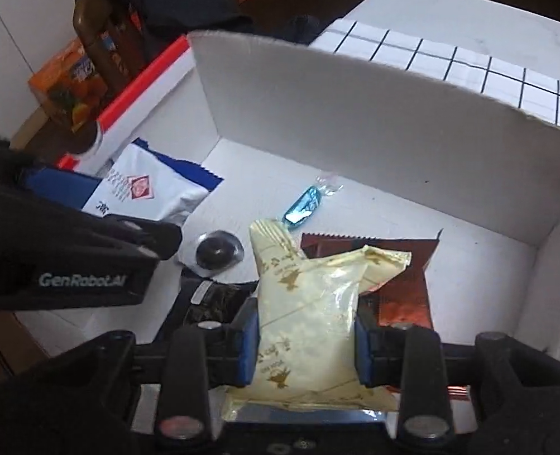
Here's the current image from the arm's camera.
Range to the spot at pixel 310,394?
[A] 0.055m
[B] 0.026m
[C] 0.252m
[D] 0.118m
[D] 0.118m
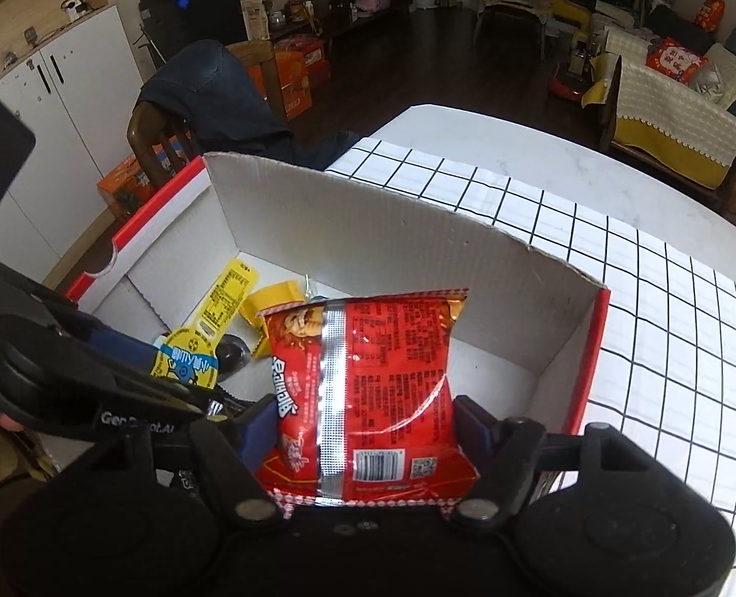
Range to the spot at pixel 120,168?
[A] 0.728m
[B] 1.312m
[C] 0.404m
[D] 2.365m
[B] 1.312m
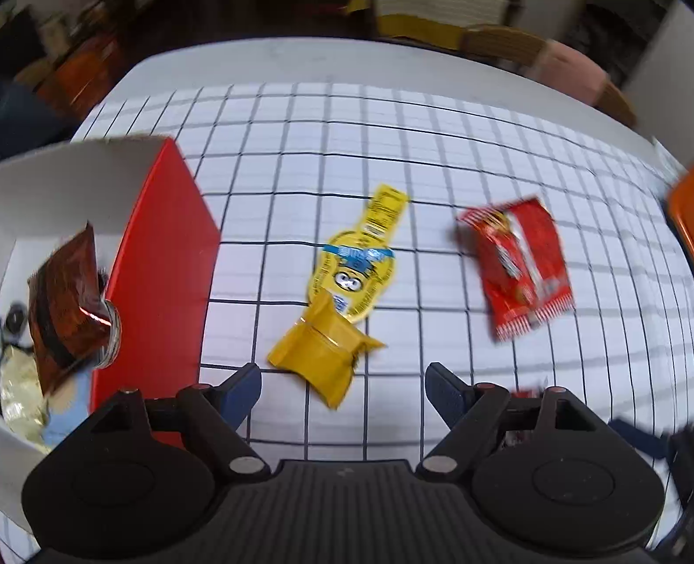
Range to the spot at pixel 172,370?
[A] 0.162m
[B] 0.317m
[A] 0.162m
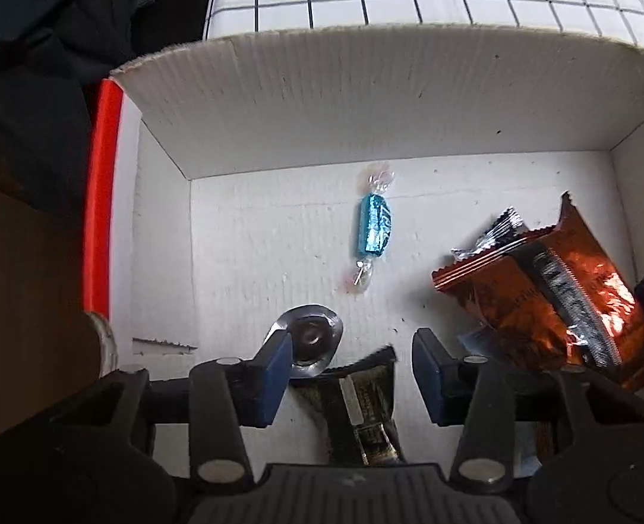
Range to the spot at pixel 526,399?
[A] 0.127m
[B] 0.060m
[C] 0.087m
[C] 0.087m
